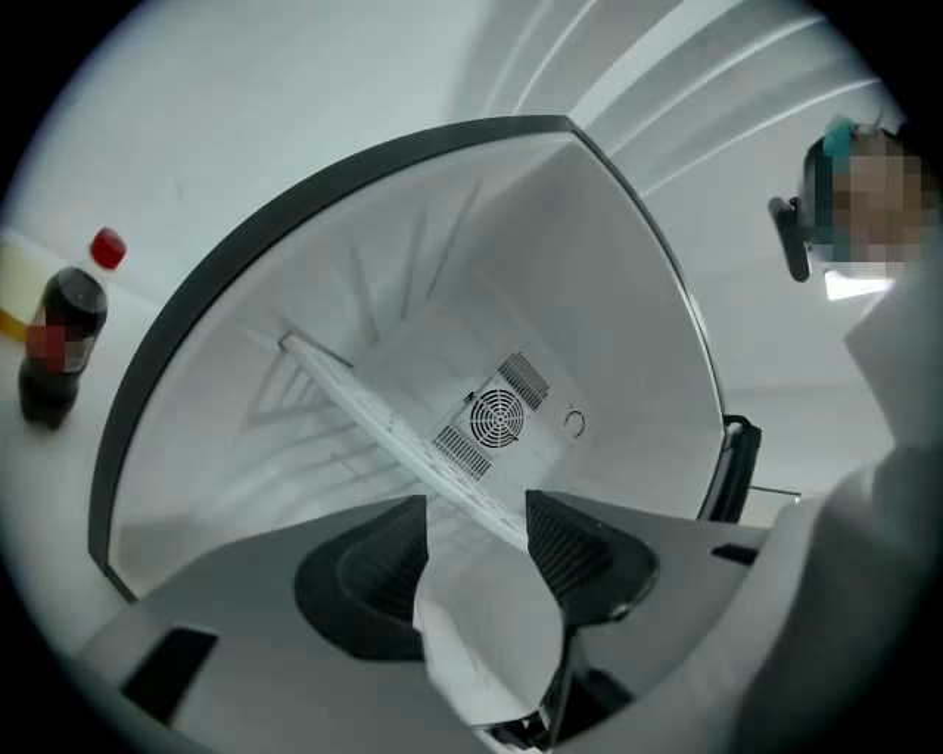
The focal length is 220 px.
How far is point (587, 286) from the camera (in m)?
0.209
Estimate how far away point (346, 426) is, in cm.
23.4
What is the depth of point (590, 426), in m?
0.366
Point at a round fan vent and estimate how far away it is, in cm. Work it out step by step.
Location: (495, 420)
Edge pixels: (490, 390), (503, 444)
Span in the image = √((503 - 490)² + (444 - 390)²) = 56 px
True span ≈ 8.1 cm
Depth = focal length · true span / span in the image = 220 · 8.1 / 56 = 31.8 cm
